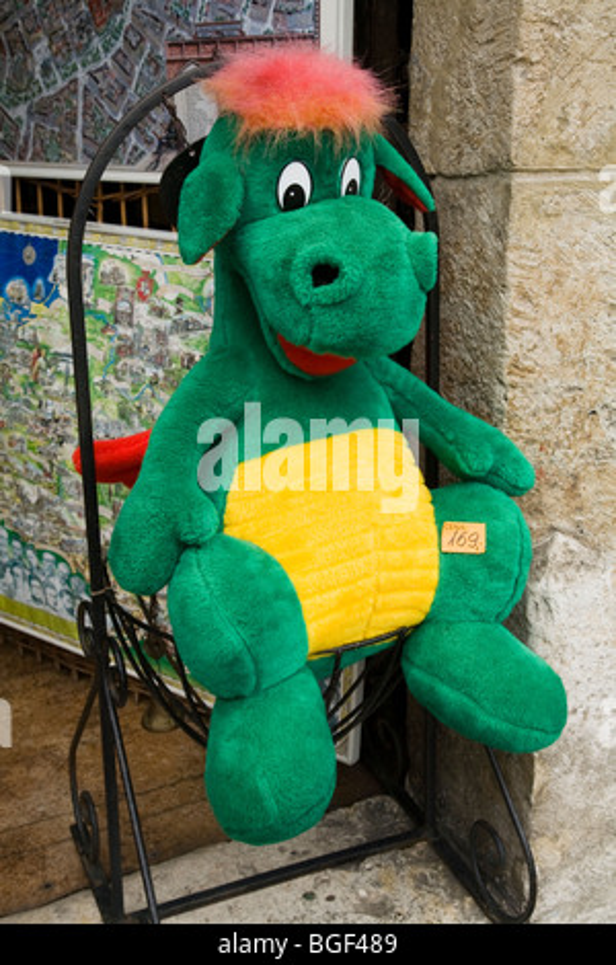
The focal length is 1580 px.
- measured depth of the green dragon plush toy: 158 cm
- the surface at (194, 573) distance from viewpoint: 151 cm
- the surface at (296, 462) depth value: 158 cm
- camera-to-surface at (539, 719) distance: 161 cm
- the surface at (317, 629) depth (from camera): 157 cm
